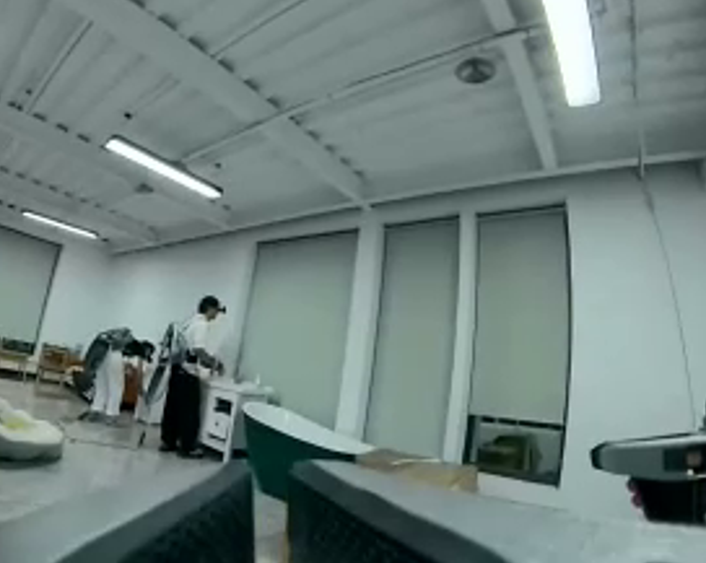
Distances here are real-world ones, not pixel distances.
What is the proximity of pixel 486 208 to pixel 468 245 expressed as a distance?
35.9 centimetres

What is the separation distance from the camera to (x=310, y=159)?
3166 millimetres

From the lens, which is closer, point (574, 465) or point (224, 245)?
point (574, 465)

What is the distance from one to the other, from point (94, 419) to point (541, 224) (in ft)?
17.078

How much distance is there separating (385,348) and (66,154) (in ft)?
12.050

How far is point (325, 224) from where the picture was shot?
14.283ft

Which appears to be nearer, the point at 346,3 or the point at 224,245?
the point at 346,3

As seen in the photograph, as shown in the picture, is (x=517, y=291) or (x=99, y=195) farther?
(x=99, y=195)

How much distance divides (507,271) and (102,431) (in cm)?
436.0

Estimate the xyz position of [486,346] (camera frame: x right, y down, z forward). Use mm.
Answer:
(1107, 529, 3232)

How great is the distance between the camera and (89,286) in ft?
16.401

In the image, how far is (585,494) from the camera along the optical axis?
2.444m

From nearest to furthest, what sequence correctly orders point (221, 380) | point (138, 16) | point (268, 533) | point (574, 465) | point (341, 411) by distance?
point (138, 16), point (268, 533), point (574, 465), point (341, 411), point (221, 380)

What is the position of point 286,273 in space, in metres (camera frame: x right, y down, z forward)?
(-0.773, -0.093, 4.564)

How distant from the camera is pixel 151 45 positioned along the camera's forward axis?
6.173 feet

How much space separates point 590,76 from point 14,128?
175.64 inches

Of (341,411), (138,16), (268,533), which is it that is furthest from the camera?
(341,411)

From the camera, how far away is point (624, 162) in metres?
2.683

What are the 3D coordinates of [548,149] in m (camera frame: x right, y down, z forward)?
(1.451, -0.944, 2.738)

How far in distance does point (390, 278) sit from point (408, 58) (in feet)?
6.891

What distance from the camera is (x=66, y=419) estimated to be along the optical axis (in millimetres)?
3590

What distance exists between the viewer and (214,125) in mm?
3024

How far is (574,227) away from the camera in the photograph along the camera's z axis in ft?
9.847
